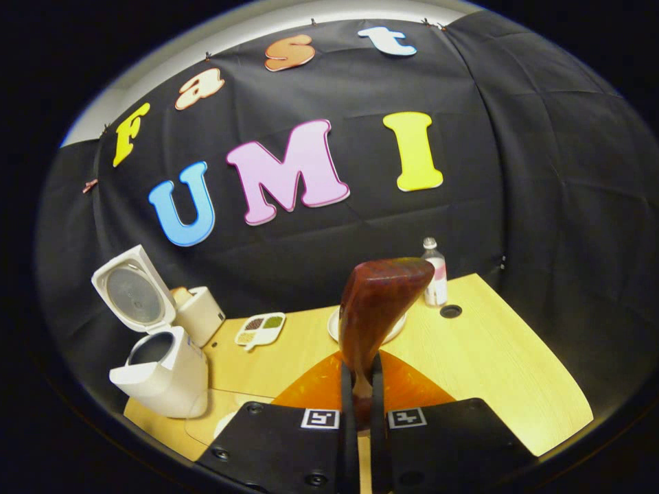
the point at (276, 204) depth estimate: 68 cm.
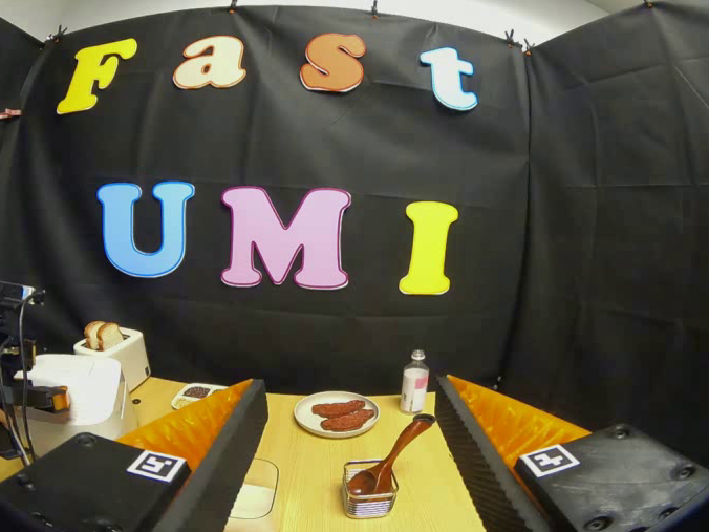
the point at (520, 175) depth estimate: 96 cm.
